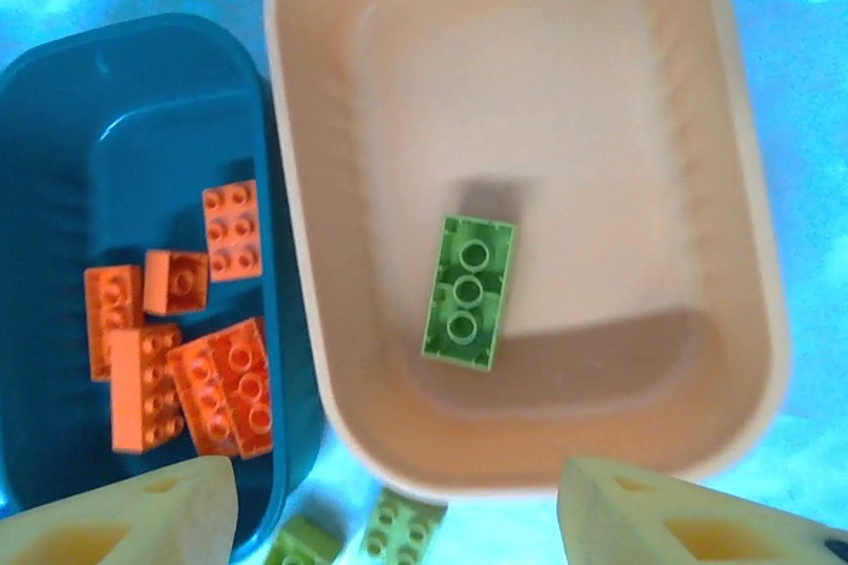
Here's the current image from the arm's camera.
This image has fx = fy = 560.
Give the horizontal offset in the image from the fingertips to the green brick at <475, 245>. No need to be exact. Answer: Right by 37 millimeters.
Is the green lego at <302, 554> at a distance of less than 500 millimeters from the tips of the gripper fingers? Answer: Yes.
What's the left/right, up/down, in/out move that gets the jaws onto the light orange tray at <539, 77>? No need to be exact. Answer: Right by 68 millimeters, up by 41 millimeters, forward by 201 millimeters.
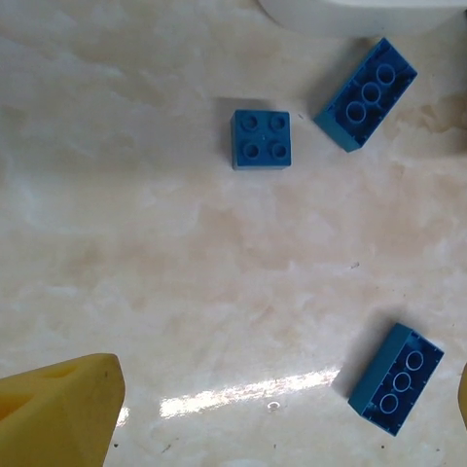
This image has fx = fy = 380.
Give the horizontal offset in the image from the fingertips to the blue brick at <391, 384>. No need to be exact. Answer: Right by 64 millimeters.
Is the blue lego at <260, 131> at a distance of less than 300 millimeters from the tips of the gripper fingers? Answer: Yes.
